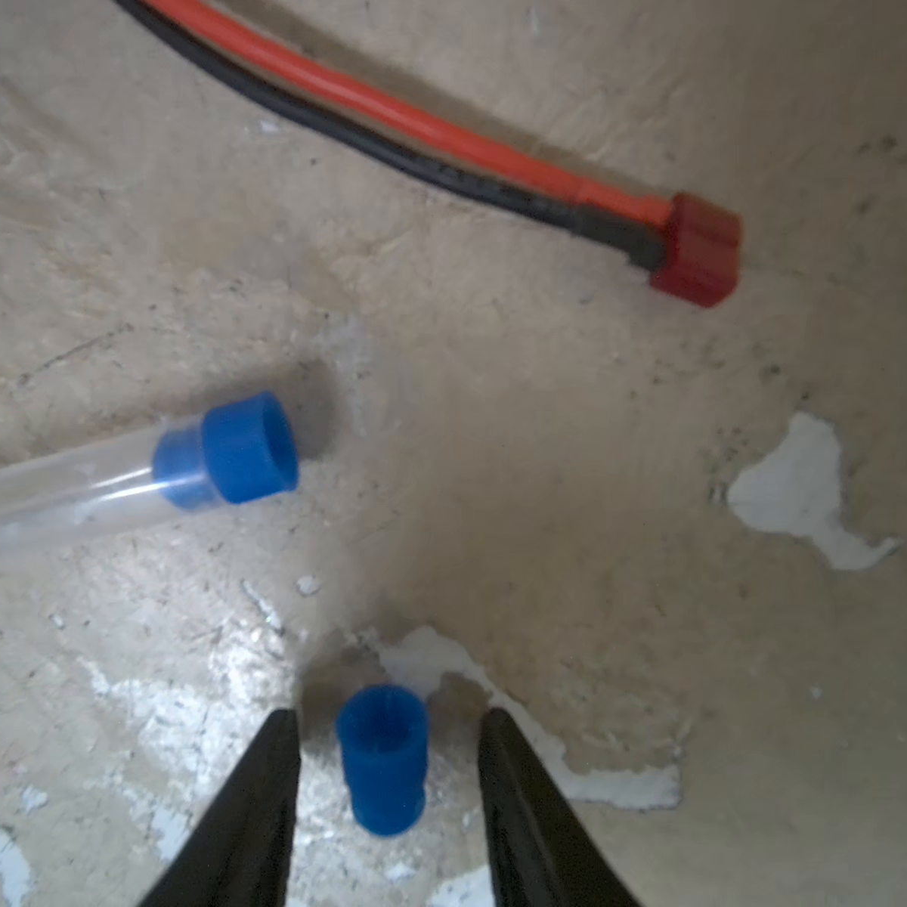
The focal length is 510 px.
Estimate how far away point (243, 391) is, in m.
0.091
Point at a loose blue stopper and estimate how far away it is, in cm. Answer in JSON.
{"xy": [382, 757], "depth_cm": 8.5}
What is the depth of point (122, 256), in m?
0.088
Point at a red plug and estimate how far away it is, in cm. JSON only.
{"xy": [695, 251], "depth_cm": 7.4}
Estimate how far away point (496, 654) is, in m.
0.096
